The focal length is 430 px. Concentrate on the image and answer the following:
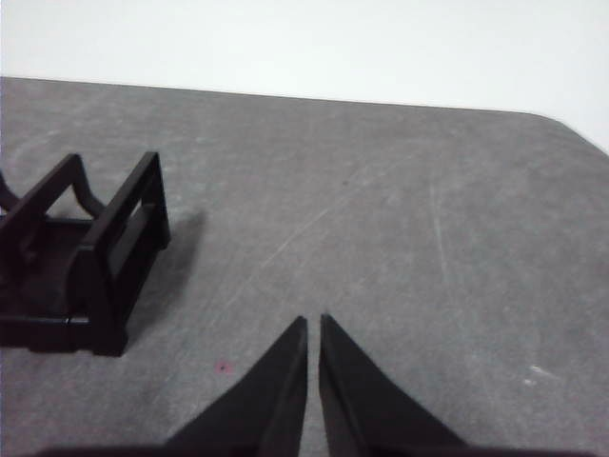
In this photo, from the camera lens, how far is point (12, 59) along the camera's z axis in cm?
66.2

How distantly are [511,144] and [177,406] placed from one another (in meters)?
0.54

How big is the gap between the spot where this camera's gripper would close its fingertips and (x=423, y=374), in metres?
0.16

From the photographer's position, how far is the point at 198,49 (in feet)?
2.14

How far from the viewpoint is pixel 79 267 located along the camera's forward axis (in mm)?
224

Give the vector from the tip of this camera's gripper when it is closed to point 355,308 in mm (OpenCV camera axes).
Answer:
(29, 28, 176)

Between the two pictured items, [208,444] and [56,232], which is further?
[56,232]

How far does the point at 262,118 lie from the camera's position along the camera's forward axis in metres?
0.60

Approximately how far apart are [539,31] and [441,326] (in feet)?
1.80

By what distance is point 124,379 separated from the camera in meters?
0.24

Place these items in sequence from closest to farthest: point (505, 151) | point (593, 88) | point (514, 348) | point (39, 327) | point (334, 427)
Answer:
point (334, 427) → point (39, 327) → point (514, 348) → point (505, 151) → point (593, 88)

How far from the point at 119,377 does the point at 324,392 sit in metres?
0.18

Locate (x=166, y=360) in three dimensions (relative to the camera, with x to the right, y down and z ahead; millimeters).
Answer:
(-86, 78, 252)

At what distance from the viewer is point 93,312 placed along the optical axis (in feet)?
0.77

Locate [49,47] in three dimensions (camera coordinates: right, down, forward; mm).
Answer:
(-397, -273, 652)

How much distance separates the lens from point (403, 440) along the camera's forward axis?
2.62 inches

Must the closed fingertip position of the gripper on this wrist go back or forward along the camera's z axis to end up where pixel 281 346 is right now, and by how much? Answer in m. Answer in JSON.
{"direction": "back", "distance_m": 0.023}

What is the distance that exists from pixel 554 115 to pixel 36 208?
73.4cm

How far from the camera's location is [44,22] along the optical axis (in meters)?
0.63

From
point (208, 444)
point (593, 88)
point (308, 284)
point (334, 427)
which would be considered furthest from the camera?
point (593, 88)

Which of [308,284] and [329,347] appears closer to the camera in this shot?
[329,347]

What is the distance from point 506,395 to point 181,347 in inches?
7.63

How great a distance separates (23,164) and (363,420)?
0.48 meters

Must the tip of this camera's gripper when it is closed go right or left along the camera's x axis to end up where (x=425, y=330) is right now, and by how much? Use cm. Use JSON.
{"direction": "right", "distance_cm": 7.5}

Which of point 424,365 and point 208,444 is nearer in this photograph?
point 208,444

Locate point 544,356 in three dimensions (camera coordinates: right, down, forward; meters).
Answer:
(0.149, 0.083, 0.276)

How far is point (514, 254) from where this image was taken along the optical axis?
0.37 meters
